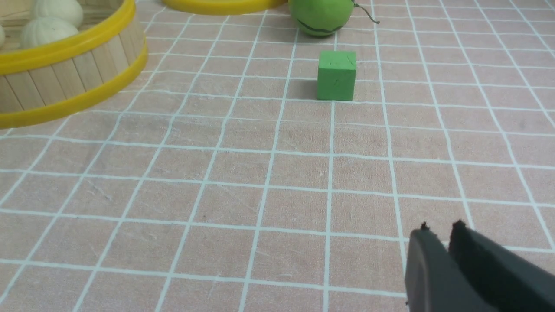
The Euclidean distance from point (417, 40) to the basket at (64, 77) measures 14.9 inches.
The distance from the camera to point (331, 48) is 18.0 inches.
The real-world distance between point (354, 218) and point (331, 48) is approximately 9.8 inches.
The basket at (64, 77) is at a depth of 14.2 inches.
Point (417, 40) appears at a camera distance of 18.2 inches.
